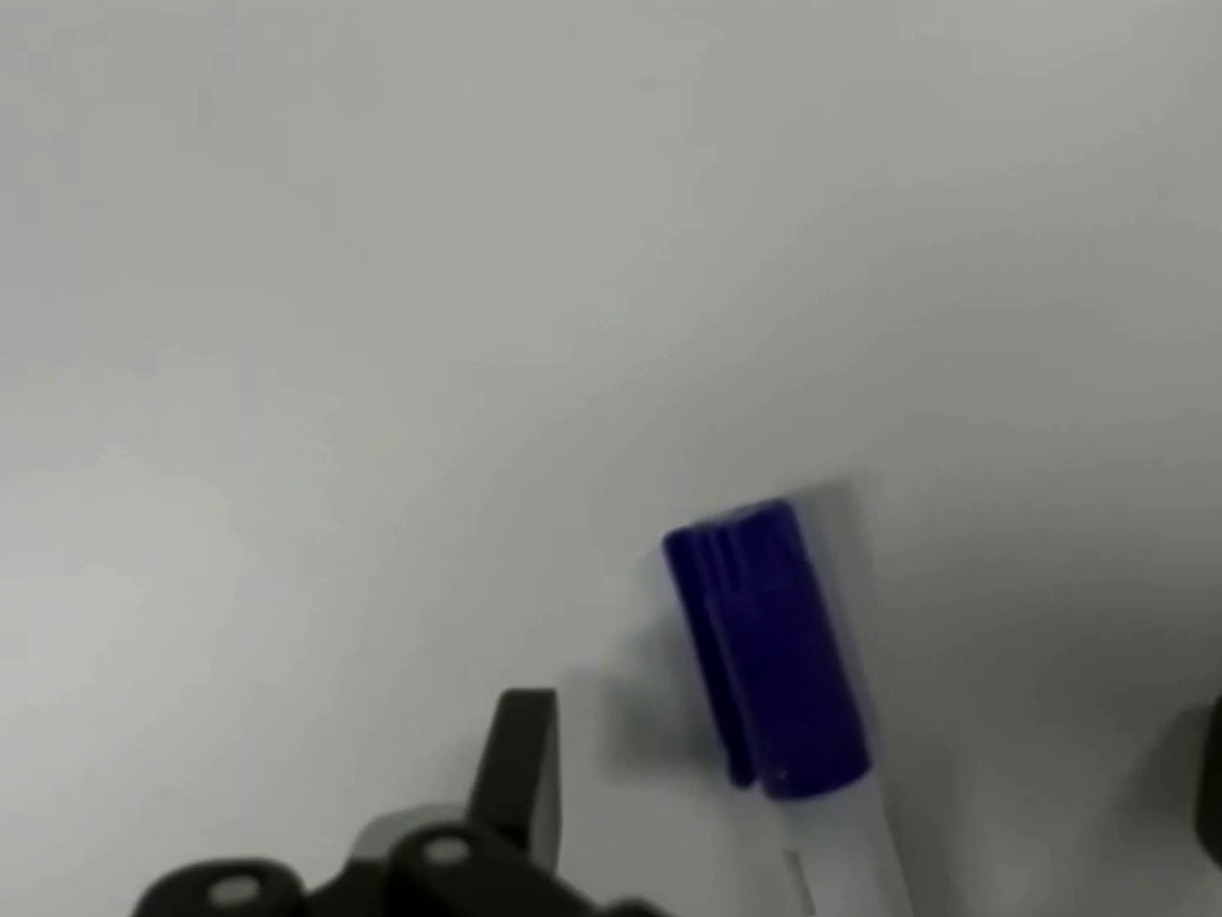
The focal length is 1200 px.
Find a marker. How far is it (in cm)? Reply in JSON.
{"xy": [789, 724], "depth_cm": 15.4}
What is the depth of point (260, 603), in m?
0.177
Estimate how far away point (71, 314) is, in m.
0.172
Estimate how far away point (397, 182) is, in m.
0.160
